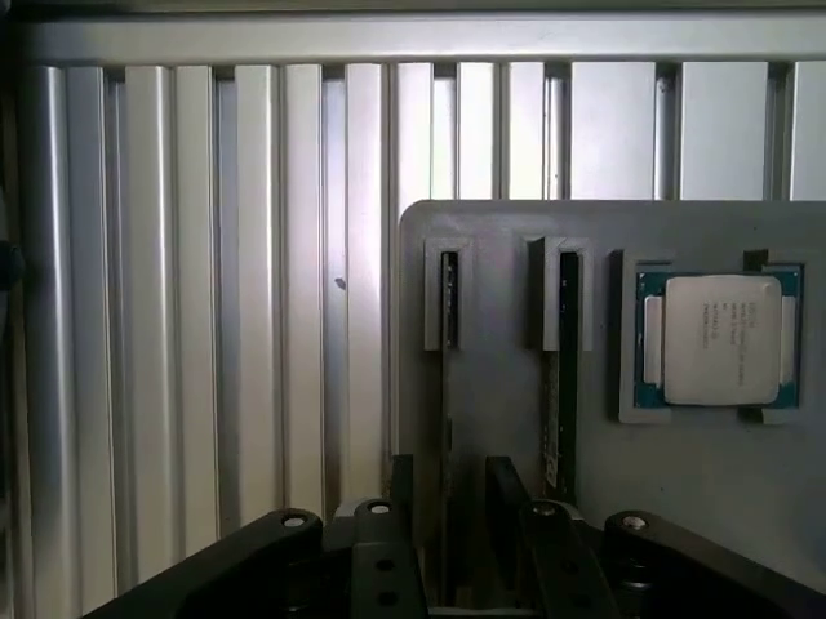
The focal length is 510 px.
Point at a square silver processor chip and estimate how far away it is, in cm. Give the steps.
Position in the image: (720, 347)
Endpoints: (722, 275), (722, 405)
Apparent size = 405 - 275 = 130 px
Physical size ≈ 4.2 cm
Distance = focal length · physical size / apparent size = 510 · 4.2 / 130 = 16.5 cm
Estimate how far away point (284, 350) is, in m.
0.189
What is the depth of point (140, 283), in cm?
18.8
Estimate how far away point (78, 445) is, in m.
0.190
